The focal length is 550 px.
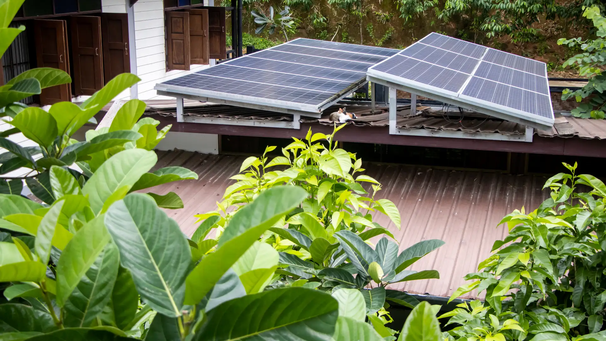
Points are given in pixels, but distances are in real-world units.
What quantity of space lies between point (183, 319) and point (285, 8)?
26.0 metres

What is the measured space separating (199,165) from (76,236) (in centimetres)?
857

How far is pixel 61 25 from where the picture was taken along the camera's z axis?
305 inches

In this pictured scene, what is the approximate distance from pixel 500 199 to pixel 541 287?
17.9 feet

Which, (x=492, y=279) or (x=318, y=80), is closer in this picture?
(x=492, y=279)

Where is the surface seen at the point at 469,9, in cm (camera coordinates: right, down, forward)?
(742, -716, 2448)

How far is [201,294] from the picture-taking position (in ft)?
2.36

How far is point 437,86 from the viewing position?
7.40 meters

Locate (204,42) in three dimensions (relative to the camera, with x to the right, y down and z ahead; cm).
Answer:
(-222, -288, 1240)

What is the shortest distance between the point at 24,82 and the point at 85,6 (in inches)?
344

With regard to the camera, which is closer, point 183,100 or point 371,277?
point 371,277

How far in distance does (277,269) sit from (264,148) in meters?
7.73

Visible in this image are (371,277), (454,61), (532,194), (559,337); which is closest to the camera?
(371,277)

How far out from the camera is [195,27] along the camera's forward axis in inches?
494

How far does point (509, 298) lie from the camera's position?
4.93 metres

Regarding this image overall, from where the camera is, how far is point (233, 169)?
354 inches

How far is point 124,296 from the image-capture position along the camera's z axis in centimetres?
87

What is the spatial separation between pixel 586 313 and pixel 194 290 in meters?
2.78

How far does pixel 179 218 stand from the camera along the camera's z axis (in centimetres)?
738

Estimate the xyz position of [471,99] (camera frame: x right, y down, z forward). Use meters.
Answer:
(2.21, -0.92, 7.21)

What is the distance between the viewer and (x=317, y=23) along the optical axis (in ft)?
90.9

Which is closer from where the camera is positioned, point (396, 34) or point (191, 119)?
point (191, 119)

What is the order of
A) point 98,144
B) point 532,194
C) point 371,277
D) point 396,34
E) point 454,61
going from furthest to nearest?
1. point 396,34
2. point 454,61
3. point 532,194
4. point 371,277
5. point 98,144
